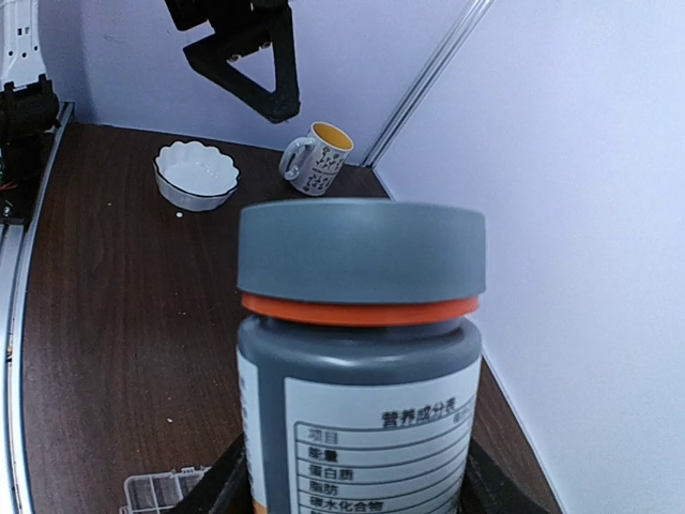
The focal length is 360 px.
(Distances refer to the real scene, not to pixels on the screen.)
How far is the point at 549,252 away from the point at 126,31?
838 millimetres

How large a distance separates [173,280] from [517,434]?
1.989 feet

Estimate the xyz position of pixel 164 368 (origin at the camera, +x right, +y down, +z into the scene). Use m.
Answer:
(-0.197, 0.123, 0.344)

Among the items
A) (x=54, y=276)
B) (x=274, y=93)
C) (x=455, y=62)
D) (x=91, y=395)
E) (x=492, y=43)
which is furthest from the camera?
(x=455, y=62)

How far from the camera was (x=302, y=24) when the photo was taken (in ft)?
1.943

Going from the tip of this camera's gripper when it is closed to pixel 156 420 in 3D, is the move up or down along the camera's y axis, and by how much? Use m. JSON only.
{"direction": "down", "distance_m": 0.111}

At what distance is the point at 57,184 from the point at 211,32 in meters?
0.370

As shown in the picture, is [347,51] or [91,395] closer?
[91,395]

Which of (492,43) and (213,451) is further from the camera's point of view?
(492,43)

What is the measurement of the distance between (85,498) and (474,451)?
1.127ft

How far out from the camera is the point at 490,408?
0.556m

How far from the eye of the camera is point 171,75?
568 millimetres

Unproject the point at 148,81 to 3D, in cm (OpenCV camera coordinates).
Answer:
(-36.9, -32.0, 55.1)

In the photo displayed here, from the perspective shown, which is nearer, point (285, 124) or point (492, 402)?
point (492, 402)

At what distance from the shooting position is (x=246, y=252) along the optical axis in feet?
0.206

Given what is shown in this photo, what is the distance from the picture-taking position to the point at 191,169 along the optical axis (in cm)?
53.2

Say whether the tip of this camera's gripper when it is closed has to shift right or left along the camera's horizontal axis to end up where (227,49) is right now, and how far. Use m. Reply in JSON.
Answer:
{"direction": "left", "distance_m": 0.069}

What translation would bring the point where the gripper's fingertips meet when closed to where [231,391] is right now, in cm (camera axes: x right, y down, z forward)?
(-13.0, 9.6, 27.7)

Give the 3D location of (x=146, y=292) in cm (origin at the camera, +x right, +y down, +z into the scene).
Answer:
(-24.1, 4.6, 38.9)

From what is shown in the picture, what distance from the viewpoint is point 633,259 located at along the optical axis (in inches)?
18.07

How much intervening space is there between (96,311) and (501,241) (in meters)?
0.666

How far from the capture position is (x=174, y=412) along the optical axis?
12.58 inches

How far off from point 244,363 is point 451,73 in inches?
33.84

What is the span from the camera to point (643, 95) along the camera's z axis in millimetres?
429

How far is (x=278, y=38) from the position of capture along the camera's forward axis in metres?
0.174

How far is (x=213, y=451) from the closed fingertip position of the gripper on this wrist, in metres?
0.298

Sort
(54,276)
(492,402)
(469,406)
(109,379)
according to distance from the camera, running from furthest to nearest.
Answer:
(492,402)
(54,276)
(109,379)
(469,406)
